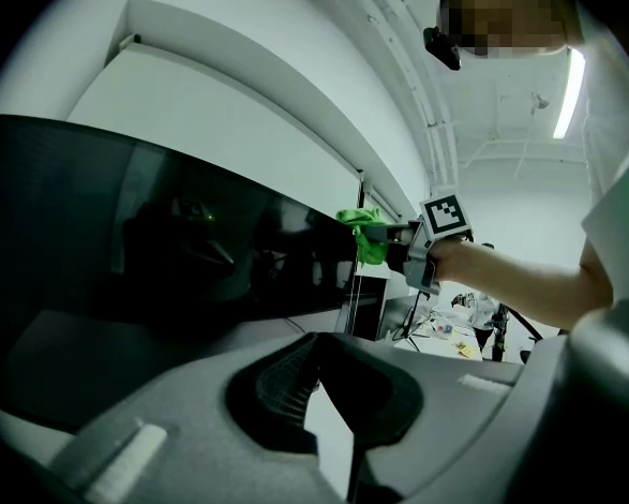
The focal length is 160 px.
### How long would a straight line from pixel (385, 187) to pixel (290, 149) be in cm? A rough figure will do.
80

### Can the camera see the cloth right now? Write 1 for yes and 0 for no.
1

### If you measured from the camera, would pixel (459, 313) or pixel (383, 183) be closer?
pixel (383, 183)

